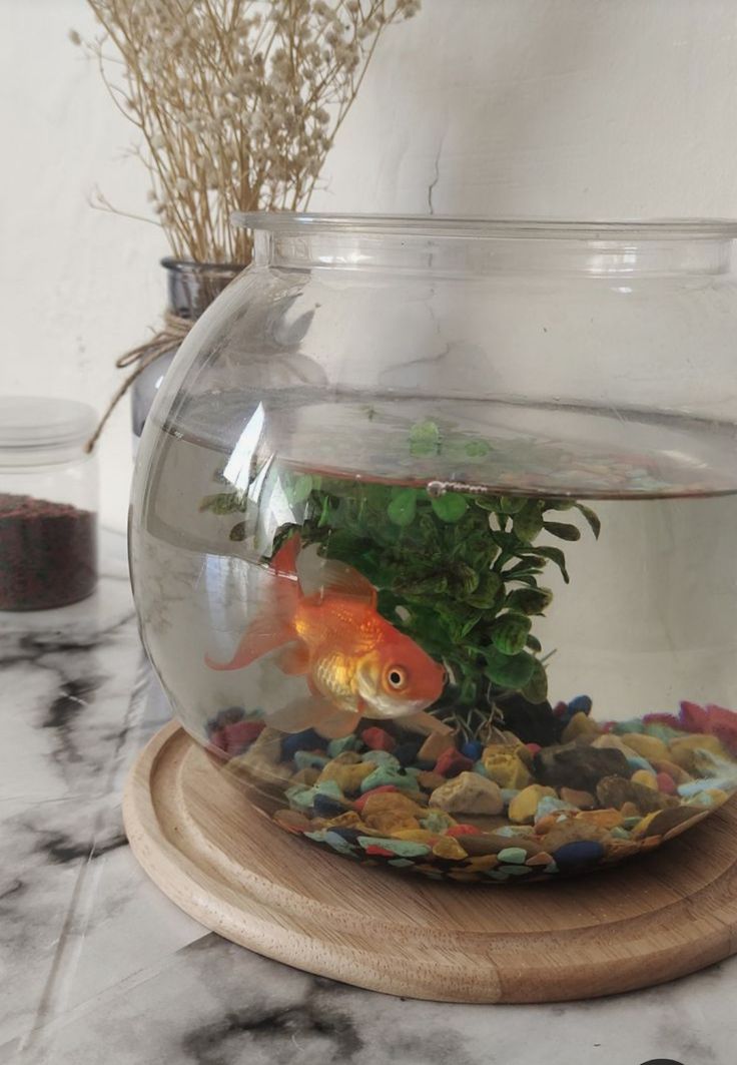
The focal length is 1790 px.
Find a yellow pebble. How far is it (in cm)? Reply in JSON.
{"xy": [391, 805], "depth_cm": 55.8}
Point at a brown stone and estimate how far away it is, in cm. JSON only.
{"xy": [631, 794], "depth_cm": 55.6}
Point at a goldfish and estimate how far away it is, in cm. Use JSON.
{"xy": [337, 651], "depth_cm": 54.2}
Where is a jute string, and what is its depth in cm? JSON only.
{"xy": [144, 361], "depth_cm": 88.1}
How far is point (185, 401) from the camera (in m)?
0.610
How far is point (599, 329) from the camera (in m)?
0.565
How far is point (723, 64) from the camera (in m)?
0.724
